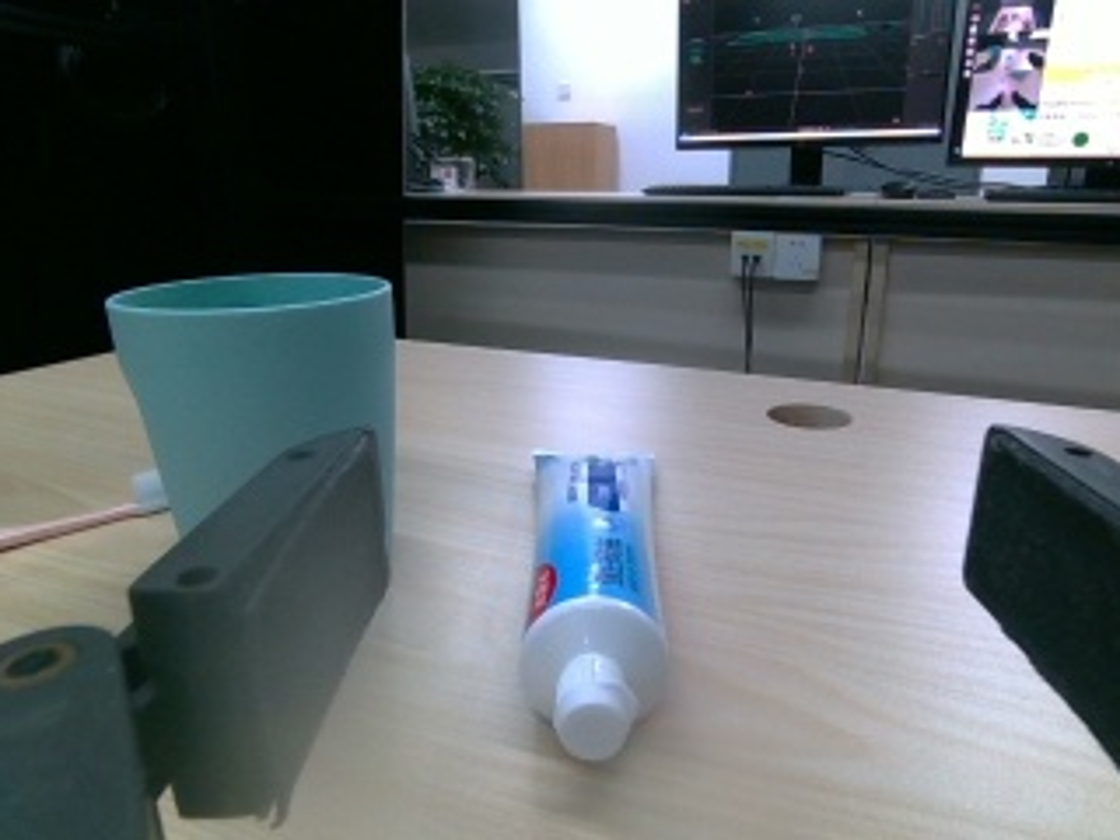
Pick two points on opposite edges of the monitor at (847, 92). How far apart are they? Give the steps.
Physical size ≈ 57.6 cm
Edge pixels: (680, 92), (946, 92)
Size in the image = 946 − 680 = 266 px
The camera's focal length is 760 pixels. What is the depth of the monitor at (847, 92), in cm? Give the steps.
Distance = focal length × physical size / size in the image = 760 × 57.6 / 266 = 164.6 cm
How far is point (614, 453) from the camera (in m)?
0.39
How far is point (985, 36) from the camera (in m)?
1.49
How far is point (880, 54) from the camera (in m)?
1.59
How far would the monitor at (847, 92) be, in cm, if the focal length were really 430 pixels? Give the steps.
Distance = focal length × physical size / size in the image = 430 × 57.6 / 266 = 93.1 cm
